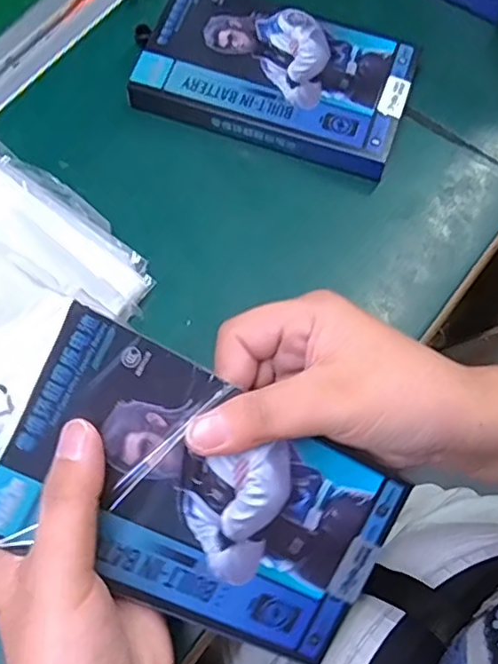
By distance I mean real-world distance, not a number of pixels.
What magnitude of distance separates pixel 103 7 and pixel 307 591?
1.340 feet

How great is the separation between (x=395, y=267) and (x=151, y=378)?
0.197m

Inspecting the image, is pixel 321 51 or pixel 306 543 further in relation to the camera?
pixel 321 51

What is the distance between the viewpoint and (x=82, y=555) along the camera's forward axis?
0.653 feet

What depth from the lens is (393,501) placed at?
0.850 feet

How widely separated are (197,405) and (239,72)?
0.831ft

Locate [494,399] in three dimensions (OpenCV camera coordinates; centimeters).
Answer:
(10.4, 2.9, 25.2)

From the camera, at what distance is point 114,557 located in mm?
225

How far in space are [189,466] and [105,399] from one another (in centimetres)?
4.2

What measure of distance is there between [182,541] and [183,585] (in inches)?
0.75

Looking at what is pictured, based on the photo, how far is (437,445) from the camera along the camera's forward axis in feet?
0.799

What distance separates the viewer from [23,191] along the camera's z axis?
1.222 feet

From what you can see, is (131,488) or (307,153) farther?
(307,153)

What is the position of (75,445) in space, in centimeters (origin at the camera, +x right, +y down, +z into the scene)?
(-6.1, 4.1, 21.1)

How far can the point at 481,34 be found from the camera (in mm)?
463

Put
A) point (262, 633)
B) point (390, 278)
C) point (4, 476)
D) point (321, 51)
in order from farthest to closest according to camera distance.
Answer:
point (321, 51) → point (390, 278) → point (262, 633) → point (4, 476)

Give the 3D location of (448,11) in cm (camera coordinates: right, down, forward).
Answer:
(14.1, -22.1, 46.5)

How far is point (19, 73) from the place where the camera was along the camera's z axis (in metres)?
0.430

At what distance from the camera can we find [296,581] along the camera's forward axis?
24.5 cm

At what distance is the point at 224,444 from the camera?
226 millimetres

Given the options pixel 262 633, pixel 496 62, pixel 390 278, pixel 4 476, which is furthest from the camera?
pixel 496 62

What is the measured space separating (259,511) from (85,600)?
78 mm

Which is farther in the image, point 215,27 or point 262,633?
point 215,27
